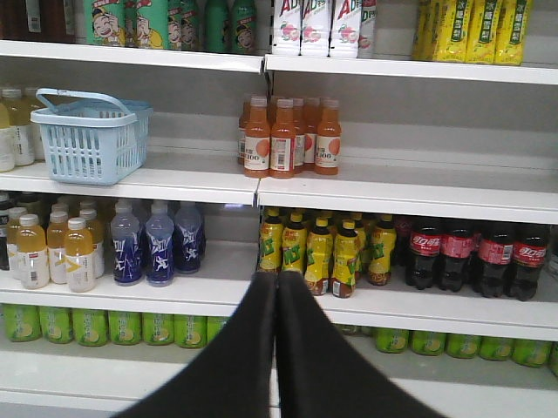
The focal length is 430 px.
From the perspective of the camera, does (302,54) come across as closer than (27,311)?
Yes

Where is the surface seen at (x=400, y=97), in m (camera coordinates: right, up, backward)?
(0.356, 0.284, -1.244)

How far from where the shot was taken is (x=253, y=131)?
1.05 m

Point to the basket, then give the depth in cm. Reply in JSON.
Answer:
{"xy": [87, 139], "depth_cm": 92.0}

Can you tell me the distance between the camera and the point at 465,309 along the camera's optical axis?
1.11 meters

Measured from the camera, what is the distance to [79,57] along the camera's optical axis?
0.90 metres

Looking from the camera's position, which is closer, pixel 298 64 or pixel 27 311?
pixel 298 64

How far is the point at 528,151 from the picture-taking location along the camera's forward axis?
4.173 feet

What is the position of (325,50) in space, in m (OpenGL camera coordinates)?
(0.110, 0.325, -0.970)

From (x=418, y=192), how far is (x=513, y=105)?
1.514 feet

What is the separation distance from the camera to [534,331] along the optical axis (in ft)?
3.47

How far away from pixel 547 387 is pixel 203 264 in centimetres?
102.4

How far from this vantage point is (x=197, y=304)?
42.45 inches

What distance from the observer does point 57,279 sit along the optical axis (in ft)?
3.65

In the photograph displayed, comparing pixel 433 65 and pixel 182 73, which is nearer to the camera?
pixel 433 65

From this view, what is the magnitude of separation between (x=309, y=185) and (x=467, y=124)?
0.55 metres

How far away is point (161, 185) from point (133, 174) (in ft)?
0.37

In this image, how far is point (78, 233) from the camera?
1054 mm
